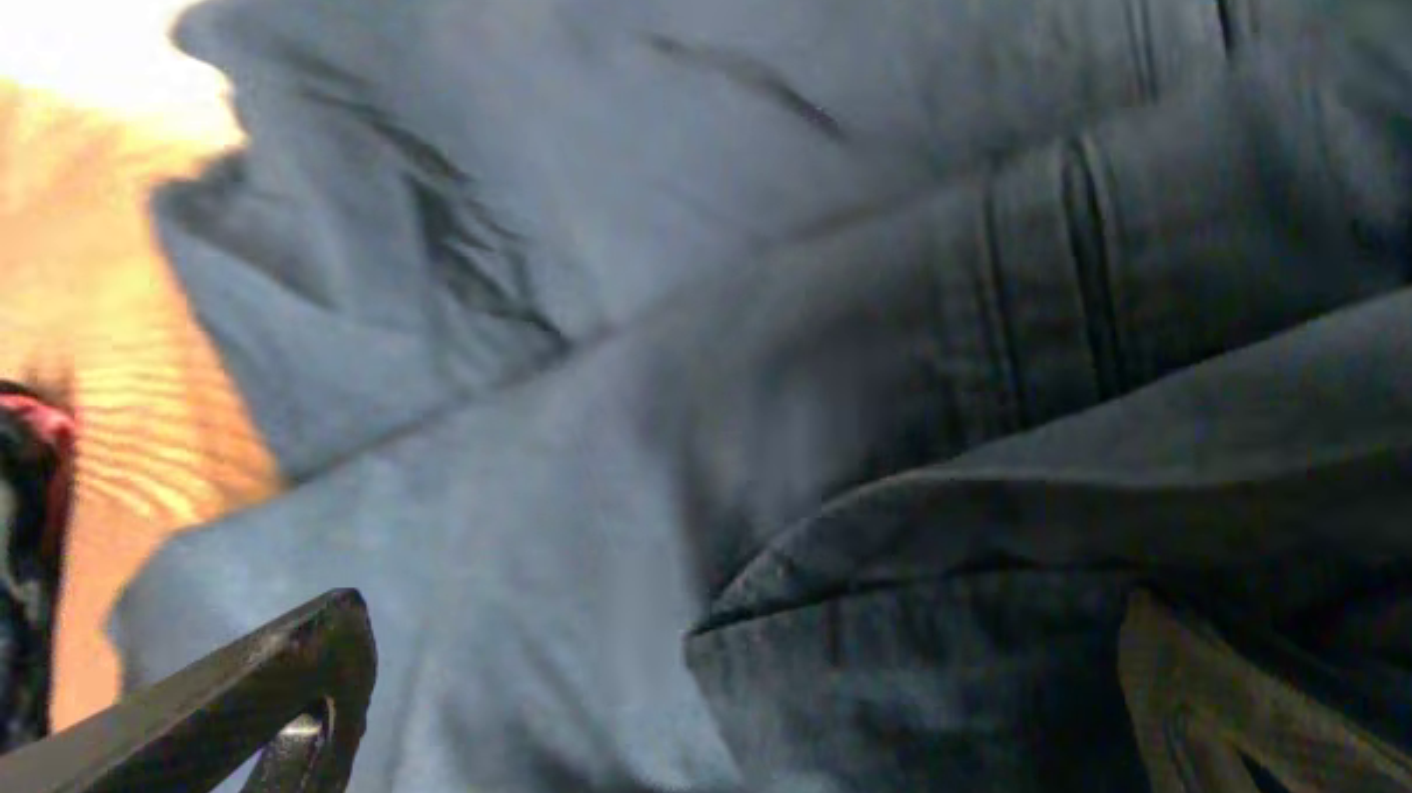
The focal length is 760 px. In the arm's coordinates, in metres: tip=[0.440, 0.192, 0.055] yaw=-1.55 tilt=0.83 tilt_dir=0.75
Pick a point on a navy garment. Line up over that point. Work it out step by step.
Navy garment: at (682, 241)
Spot straight below the gripper: (929, 599)
Gap right in the image ≈ -0.058 m
Gap up in the image ≈ 0.081 m
Image right, in the arm's axes = (cos(yaw), sin(yaw)) = (cos(-1.55), sin(-1.55)) = (0.021, -1.000)
Image up, in the arm's axes = (-sin(yaw), cos(yaw)) = (1.000, 0.021)
Move = gap right × image right + gap up × image up = -0.058 × (0.021, -1.000) + 0.081 × (1.000, 0.021) = (0.080, 0.060) m
Target = tip + move = (0.440, 0.192) + (0.080, 0.060) = (0.520, 0.252) m
Length of the move = √(0.080² + 0.060²) = 0.100 m
Lined up already (within 0.02 m)? 0.100 ≥ 0.02, so no
